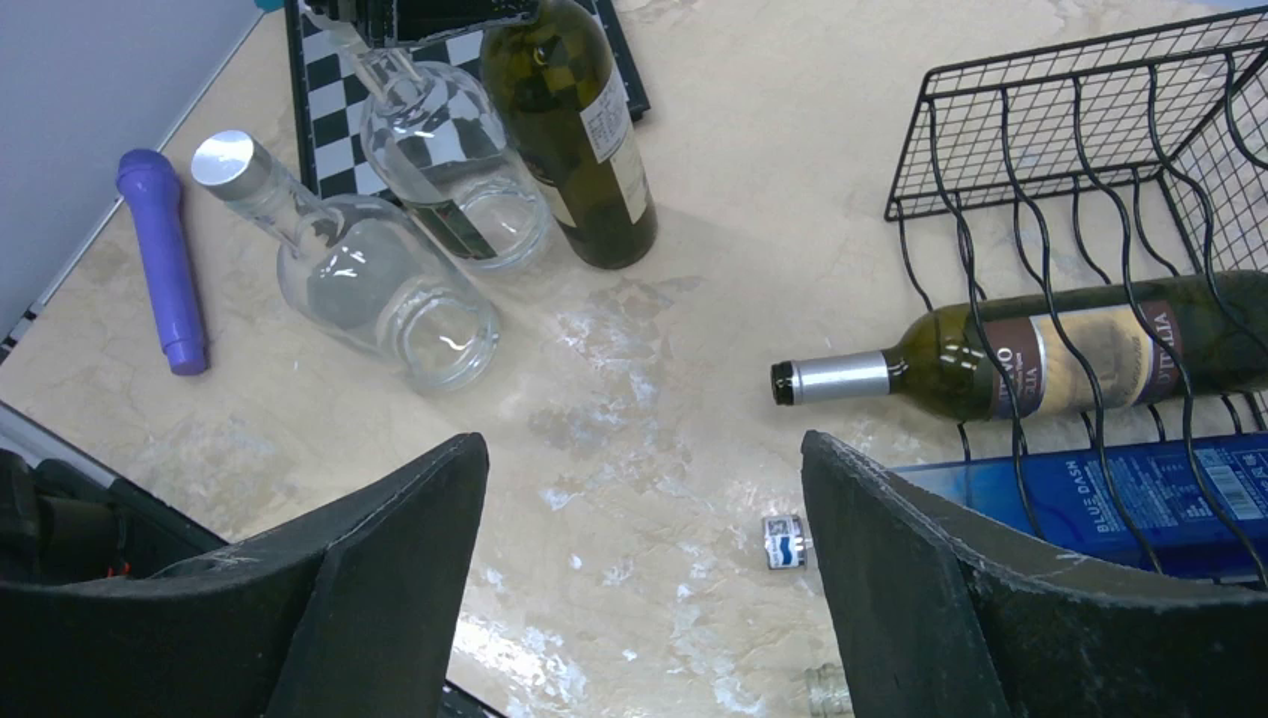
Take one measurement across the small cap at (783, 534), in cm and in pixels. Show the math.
Actual span ≈ 3.0 cm
Opposite edges: (781, 514), (787, 568)
Span in pixels = √((787 - 781)² + (568 - 514)²) = 54 px
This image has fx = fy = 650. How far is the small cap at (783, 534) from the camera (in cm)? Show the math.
Depth = focal length · actual span / span in pixels = 650 · 3.0 / 54 = 36.1 cm
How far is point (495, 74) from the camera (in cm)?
34.8
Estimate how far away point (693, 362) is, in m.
0.48
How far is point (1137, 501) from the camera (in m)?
0.33
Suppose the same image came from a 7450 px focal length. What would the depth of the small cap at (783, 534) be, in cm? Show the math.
Depth = focal length · actual span / span in pixels = 7450 · 3.0 / 54 = 413.9 cm
